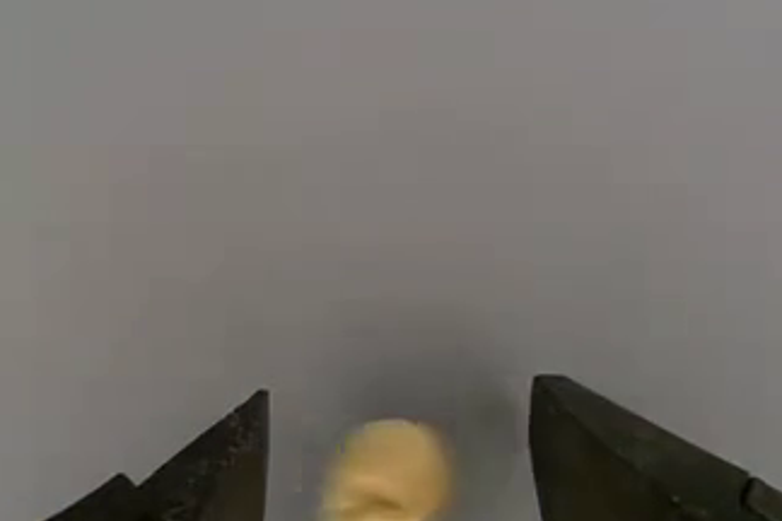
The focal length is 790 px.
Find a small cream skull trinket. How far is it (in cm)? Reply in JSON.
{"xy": [389, 476], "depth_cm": 10.1}
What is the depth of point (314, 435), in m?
0.113
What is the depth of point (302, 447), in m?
0.113
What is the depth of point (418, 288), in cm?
11.3
